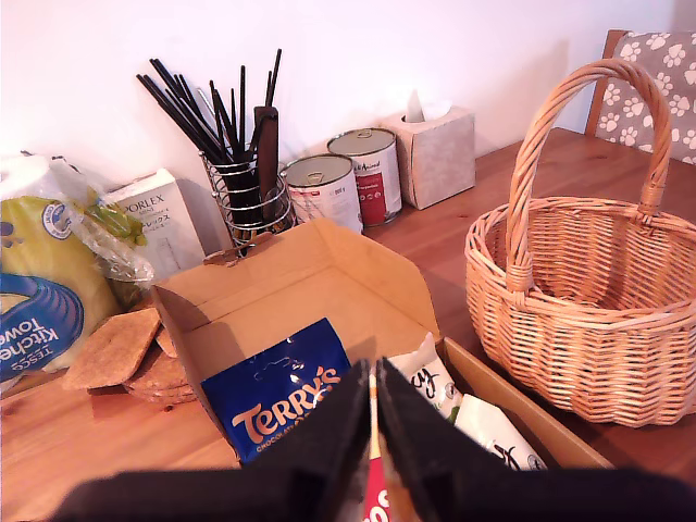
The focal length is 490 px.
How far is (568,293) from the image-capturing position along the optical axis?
1.709ft

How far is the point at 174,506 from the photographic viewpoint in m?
0.05

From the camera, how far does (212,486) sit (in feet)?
0.18

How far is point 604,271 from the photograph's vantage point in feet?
1.61

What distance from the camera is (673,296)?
0.43m

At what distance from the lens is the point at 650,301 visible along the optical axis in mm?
454

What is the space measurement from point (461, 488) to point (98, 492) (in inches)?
1.62

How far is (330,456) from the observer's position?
0.08m

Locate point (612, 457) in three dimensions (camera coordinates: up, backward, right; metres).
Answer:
(-0.141, -0.365, 0.190)

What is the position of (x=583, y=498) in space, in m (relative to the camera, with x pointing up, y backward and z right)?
(-0.025, -0.053, 0.024)

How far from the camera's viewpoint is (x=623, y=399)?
355 millimetres

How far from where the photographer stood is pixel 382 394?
110mm

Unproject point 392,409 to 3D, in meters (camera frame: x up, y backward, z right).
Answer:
(-0.029, -0.101, 0.007)

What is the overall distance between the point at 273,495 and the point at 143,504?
1.4 cm

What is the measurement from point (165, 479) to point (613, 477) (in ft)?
0.17
